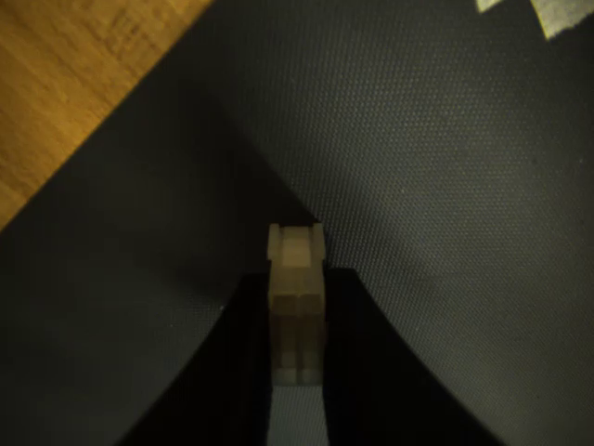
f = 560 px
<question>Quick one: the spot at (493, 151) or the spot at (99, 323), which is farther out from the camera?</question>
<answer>spot at (99, 323)</answer>
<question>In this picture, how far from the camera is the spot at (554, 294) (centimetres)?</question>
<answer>13.9</answer>
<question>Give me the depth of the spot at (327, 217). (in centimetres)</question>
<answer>13.0</answer>
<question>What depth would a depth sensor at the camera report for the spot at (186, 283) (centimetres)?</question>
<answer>13.9</answer>
